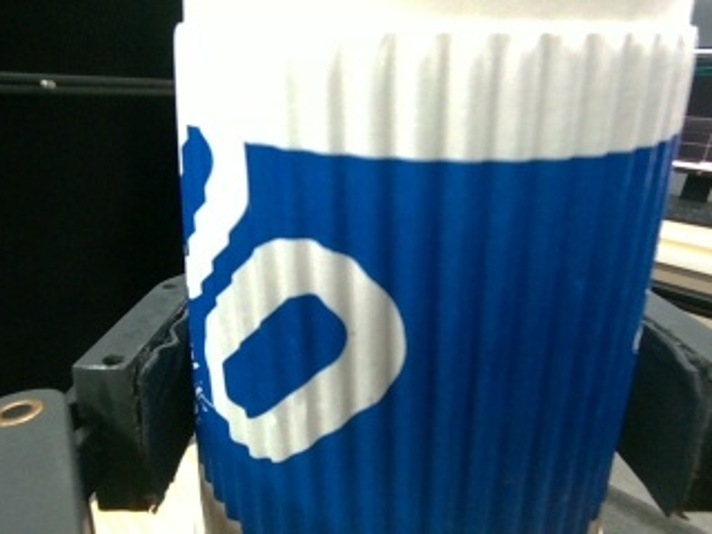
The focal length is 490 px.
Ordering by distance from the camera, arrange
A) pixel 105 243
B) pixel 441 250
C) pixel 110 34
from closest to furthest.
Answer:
pixel 441 250 < pixel 110 34 < pixel 105 243

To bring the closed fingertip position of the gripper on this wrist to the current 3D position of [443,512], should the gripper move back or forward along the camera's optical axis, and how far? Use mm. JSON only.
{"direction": "back", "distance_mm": 54}

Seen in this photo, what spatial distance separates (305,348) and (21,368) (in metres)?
1.37

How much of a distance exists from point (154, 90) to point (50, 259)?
1.540ft

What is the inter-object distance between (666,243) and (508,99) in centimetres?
139.9

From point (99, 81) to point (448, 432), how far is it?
124.2cm

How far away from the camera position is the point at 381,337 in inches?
2.03

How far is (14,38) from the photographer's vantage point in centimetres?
93.4

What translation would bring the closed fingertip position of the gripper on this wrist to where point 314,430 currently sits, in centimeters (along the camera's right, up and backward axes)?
(-1.2, -1.2, 5.7)

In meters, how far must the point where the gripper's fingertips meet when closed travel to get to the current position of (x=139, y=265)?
1.31

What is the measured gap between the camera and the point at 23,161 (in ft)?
3.30

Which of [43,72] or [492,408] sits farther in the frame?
[43,72]

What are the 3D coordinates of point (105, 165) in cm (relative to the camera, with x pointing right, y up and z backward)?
(-59.3, 24.0, -113.5)

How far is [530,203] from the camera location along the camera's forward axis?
1.88 inches

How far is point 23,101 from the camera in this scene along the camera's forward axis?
3.184ft

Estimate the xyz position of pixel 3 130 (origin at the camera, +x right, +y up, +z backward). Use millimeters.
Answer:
(-712, 276, -961)

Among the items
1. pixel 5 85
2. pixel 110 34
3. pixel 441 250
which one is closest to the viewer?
pixel 441 250

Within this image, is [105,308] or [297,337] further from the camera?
[105,308]

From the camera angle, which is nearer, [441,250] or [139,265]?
[441,250]

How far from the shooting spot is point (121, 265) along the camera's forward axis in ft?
4.10

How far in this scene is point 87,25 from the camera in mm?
1021

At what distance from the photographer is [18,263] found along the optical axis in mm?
1064

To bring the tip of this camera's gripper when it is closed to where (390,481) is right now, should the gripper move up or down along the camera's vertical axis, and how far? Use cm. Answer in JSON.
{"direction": "down", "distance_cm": 1.9}

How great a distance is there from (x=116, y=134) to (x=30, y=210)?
0.840 feet

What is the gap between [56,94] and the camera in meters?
1.01

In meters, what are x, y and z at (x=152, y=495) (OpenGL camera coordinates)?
(-0.029, -0.033, -0.069)

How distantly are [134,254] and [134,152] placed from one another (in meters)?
0.27
